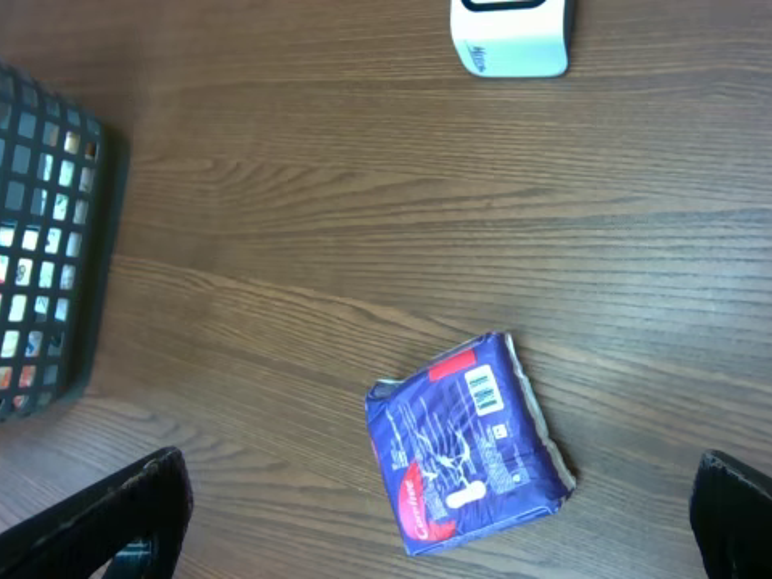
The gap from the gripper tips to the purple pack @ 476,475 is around 28.0 cm.
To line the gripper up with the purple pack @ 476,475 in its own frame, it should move 2.6 cm right and 19.5 cm down.
